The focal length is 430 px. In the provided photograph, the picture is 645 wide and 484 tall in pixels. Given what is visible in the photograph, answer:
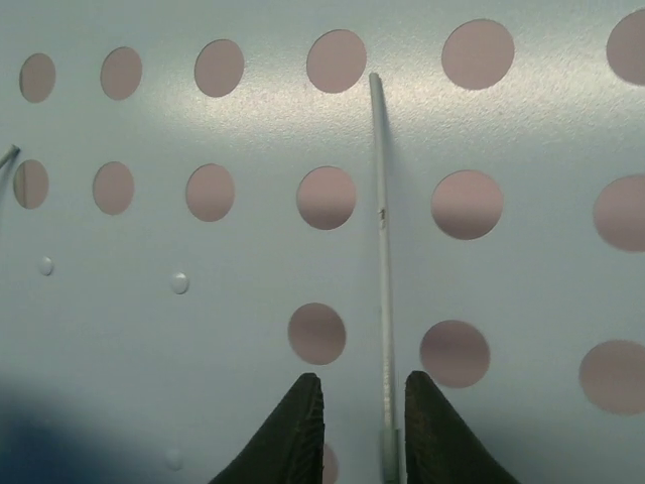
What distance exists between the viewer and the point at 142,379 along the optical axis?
0.164 m

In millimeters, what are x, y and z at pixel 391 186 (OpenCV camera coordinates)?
(21, -17, 128)

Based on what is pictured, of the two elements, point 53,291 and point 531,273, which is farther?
point 53,291

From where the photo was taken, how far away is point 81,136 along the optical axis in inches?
6.83

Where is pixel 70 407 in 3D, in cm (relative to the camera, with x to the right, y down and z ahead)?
(-9.9, 6.5, 17.8)

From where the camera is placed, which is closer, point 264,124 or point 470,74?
point 470,74

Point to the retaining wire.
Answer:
(381,232)

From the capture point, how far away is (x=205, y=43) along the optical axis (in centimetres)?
15.2

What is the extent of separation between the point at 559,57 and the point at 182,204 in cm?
12.6

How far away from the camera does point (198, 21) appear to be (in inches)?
6.04

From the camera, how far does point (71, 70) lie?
17.5 centimetres

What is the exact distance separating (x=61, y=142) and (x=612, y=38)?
191 millimetres

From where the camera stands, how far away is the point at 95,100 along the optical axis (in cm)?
17.1

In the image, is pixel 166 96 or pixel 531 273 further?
pixel 166 96

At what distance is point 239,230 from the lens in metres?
0.148

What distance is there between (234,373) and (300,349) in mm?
27

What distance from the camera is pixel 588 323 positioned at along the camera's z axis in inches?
4.27

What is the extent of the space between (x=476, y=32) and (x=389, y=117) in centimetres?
3.3
